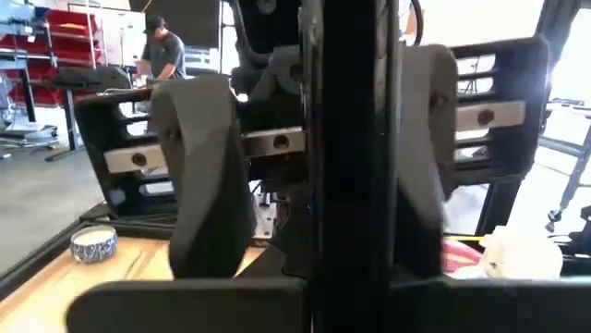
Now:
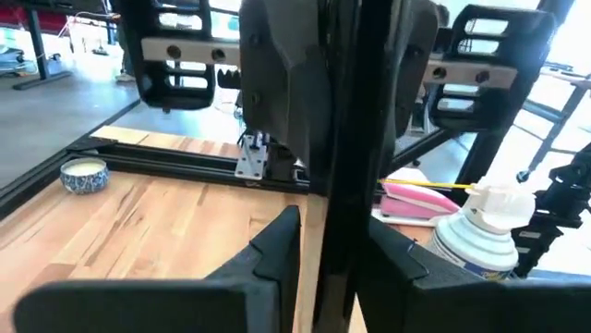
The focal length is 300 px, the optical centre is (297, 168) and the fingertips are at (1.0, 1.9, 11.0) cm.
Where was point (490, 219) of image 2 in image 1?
[511, 272]
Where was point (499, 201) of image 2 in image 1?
[517, 252]
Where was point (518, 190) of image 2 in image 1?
[539, 239]
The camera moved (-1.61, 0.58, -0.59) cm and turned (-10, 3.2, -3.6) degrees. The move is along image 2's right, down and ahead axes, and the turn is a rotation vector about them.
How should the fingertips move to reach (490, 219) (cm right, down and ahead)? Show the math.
In image 1: (511, 272)
Lens distortion: small
Corrected for the turn = (511, 272) rotated by (10, -3.2, 3.6) degrees = (473, 225)
Parallax in x = 473 - 490 = -17 px
Pixels from centre = 473 - 297 = 176 px
Depth = (focal length · move right - pixels from centre · move ahead) / parallax = (300 · (-1.61) - 176 · (-0.59)) / (-17) = (-483 - (-103.84)) / (-17) = -379.16 / (-17) = 22.3 cm
Right of the camera ≈ 14.5 cm
Down from the camera ≈ 3.8 cm
Offset = (right, down, depth) - fingertips = (14.5, 3.8, 22.3) - (1.0, 1.9, 11.0) = (13.5, 1.9, 11.3) cm
Would the fingertips close on that exact spot? no
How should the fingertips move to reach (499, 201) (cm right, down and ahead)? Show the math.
In image 1: (517, 252)
Lens distortion: small
Corrected for the turn = (517, 252) rotated by (10, -3.2, 3.6) degrees = (482, 208)
Parallax in x = 482 - 499 = -17 px
Pixels from centre = 482 - 297 = 185 px
Depth = (focal length · move right - pixels from centre · move ahead) / parallax = (300 · (-1.61) - 185 · (-0.59)) / (-17) = (-483 - (-109.15)) / (-17) = -373.85 / (-17) = 22.0 cm
Right of the camera = (x - centre x) · depth / focal length = (499 - 297) · 22.0 / 300 = 14.8 cm
Down from the camera = (y - centre y) · depth / focal length = (201 - 168) · 22.0 / 300 = 2.4 cm
Offset = (right, down, depth) - fingertips = (14.8, 2.4, 22.0) - (1.0, 1.9, 11.0) = (13.8, 0.5, 11.0) cm
Would the fingertips close on that exact spot? no
